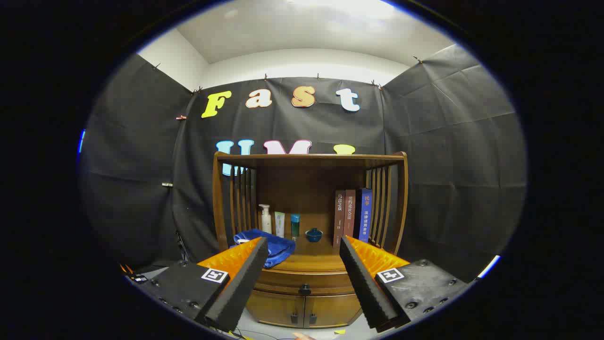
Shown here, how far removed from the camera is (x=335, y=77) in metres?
1.657

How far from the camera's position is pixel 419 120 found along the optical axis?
41.55 inches

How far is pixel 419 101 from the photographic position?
1.015 metres

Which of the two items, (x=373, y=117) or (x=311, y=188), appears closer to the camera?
(x=311, y=188)

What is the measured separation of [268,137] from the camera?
1.503m

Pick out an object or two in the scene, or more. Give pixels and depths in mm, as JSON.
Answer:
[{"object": "small blue bowl-like cup", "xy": [314, 234], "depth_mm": 670}, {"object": "blue towel", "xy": [278, 246], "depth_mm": 510}, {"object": "white pump bottle", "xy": [266, 219], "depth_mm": 719}, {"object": "countertop", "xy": [311, 259], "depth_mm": 499}, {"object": "small wooden cabinet", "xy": [309, 208], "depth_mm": 808}, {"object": "teal bottle", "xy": [295, 225], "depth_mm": 721}]

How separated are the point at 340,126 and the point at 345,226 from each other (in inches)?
52.10

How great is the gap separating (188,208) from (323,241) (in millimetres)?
1344

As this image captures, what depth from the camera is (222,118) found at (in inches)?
57.15

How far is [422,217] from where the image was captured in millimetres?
880

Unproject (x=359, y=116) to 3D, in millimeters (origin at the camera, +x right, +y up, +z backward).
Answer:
(637, 809, -1618)

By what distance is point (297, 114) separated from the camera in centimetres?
159.8

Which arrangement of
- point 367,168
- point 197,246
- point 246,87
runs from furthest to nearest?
1. point 246,87
2. point 197,246
3. point 367,168

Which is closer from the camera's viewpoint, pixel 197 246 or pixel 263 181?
pixel 263 181

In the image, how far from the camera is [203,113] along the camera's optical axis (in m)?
1.436

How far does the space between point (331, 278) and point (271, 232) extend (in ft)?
1.401

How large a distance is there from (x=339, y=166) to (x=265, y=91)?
5.303 feet

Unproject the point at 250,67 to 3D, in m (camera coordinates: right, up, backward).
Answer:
(-0.824, 1.875, -1.638)
